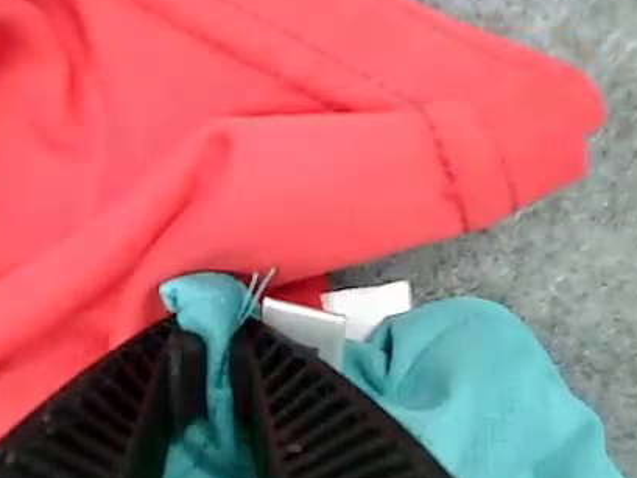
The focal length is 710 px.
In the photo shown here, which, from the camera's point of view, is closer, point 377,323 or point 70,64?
point 70,64

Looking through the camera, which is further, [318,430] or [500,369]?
[500,369]

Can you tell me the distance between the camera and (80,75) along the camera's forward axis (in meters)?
0.110

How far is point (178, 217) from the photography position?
0.115 metres

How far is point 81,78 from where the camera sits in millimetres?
110

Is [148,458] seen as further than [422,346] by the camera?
No

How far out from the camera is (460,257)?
0.448ft

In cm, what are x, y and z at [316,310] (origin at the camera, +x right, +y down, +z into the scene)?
(0.0, 1.2, 12.3)

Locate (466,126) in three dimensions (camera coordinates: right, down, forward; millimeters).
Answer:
(23, -18, 116)

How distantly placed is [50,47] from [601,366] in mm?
118

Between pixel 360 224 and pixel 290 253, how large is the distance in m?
0.012

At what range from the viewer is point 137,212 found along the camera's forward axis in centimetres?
11.2

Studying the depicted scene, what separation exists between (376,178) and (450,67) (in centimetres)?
2.1

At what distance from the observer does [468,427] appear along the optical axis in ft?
0.409

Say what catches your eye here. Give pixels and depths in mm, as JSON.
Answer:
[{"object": "red shirt", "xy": [151, 117], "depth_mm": 113}]

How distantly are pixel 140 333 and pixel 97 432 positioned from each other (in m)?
0.022

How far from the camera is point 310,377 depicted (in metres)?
0.109

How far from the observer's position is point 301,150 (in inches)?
4.43
